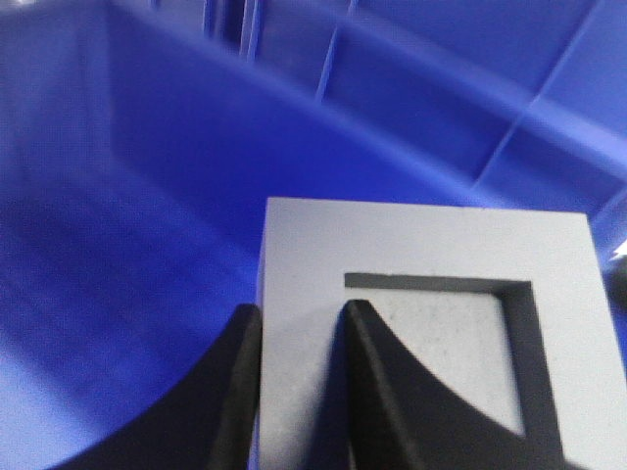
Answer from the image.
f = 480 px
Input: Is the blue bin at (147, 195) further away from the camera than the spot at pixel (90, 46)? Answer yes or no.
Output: Yes.
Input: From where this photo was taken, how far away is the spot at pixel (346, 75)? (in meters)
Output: It's roughly 0.530 meters from the lens.
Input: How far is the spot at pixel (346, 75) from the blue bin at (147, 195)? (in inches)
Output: It's about 9.7 inches.
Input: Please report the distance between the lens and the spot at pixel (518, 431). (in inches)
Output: The spot at pixel (518, 431) sits about 4.9 inches away.
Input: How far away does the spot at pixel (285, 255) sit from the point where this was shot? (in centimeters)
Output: About 12.4 centimeters from the camera.
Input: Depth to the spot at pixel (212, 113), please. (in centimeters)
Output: Close to 39.4 centimeters.
